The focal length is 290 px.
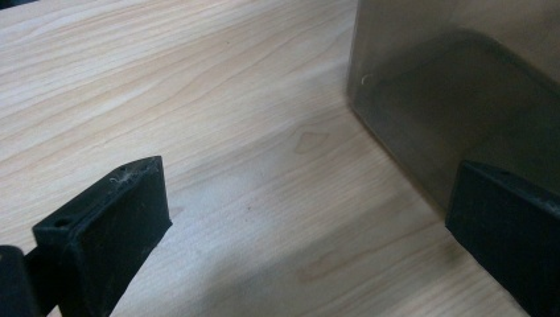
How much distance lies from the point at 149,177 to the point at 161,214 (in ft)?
0.040

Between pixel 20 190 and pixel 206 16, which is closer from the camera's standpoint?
pixel 20 190

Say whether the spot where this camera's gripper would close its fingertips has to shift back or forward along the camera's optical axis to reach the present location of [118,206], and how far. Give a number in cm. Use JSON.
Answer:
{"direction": "back", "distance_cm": 4.7}

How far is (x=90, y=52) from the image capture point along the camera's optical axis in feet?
0.604

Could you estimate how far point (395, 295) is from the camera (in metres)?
0.121

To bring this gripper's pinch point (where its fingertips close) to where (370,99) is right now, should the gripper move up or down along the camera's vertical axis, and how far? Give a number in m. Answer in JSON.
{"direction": "up", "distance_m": 0.038}

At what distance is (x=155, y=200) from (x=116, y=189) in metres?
0.014

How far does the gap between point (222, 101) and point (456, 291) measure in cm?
14.9

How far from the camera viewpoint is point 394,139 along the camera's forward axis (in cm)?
15.0

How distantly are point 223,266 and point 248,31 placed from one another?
0.499 ft

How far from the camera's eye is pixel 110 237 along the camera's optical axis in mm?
62

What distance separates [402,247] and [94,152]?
162mm

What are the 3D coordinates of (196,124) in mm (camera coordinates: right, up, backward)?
(-46, 19, -159)

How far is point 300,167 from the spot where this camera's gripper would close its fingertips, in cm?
3.6

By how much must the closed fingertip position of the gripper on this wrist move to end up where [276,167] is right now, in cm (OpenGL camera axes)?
(-1.2, 0.2, -3.6)

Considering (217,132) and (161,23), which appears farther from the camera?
(161,23)

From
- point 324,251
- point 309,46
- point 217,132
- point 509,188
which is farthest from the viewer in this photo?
point 309,46

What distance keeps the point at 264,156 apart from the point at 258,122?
0.073 ft

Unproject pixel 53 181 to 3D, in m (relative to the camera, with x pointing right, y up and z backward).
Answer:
(-0.114, -0.012, -0.143)

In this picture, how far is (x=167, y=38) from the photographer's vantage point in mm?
191

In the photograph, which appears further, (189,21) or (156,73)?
(189,21)

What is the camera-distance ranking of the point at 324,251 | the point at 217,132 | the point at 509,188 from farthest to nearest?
the point at 217,132, the point at 324,251, the point at 509,188

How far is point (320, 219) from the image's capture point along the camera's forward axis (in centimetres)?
13.6

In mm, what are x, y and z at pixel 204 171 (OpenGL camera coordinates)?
(-38, -7, -147)

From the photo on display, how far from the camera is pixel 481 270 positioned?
0.414 ft

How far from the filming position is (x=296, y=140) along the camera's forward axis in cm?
15.6

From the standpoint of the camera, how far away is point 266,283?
0.123m
